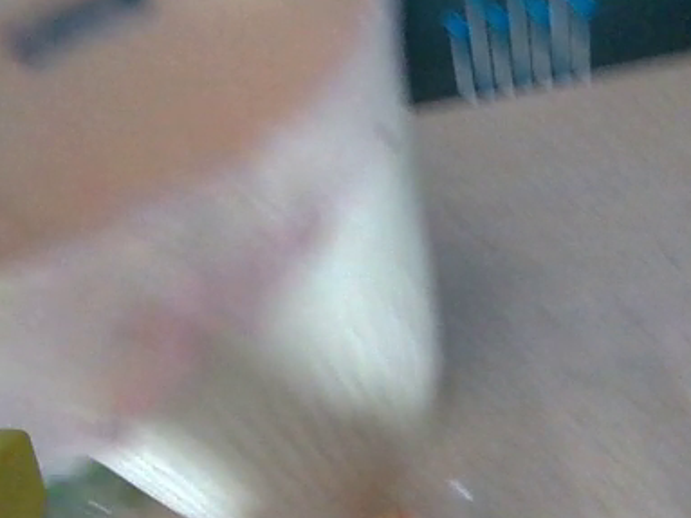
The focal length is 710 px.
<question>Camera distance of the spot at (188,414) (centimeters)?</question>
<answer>It's 28.4 centimeters away.</answer>
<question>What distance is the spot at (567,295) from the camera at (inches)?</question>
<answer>Roughly 20.2 inches from the viewpoint.</answer>
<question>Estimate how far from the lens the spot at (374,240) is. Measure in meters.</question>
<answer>About 0.290 meters.</answer>
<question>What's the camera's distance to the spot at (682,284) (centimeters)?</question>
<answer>Around 49.5 centimeters.</answer>
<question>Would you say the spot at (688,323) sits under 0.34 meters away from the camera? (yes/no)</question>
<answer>no</answer>
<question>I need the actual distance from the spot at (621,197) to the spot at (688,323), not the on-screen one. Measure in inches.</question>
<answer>The distance is about 4.9 inches.</answer>
